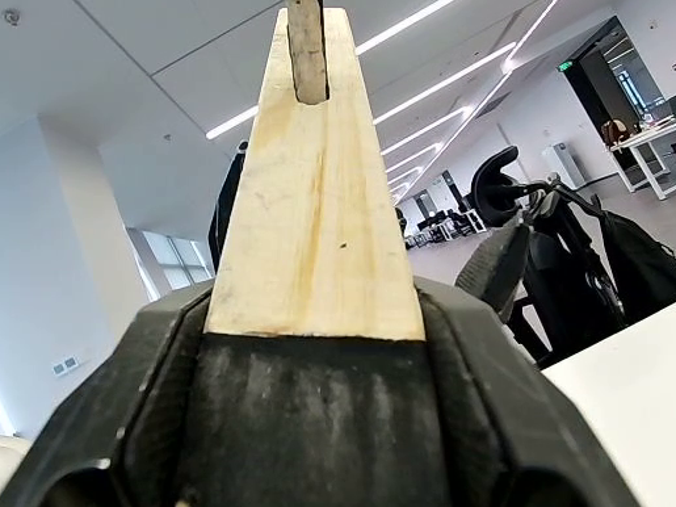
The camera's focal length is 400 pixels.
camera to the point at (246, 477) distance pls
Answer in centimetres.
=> 6.1 cm or so.
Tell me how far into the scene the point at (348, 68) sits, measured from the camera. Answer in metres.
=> About 0.125 m.
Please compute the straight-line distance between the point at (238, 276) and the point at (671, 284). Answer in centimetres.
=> Best guess: 102.2 cm.
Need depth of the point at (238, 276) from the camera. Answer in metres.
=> 0.078 m, roughly.
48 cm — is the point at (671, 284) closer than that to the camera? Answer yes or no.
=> no
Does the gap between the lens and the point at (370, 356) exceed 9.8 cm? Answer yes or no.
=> no
